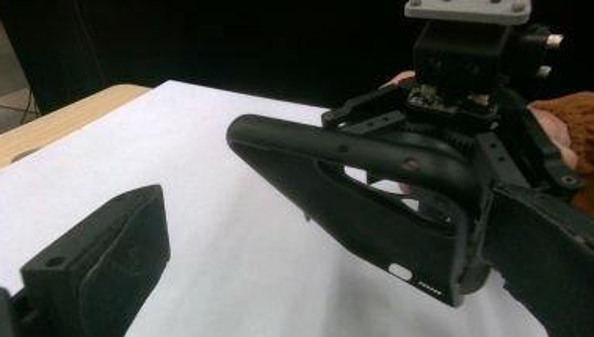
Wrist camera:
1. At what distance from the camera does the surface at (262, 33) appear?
Around 101.6cm.
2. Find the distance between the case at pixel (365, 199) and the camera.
Around 13.1cm.
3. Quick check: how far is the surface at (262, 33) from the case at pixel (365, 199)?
Around 98.5cm.
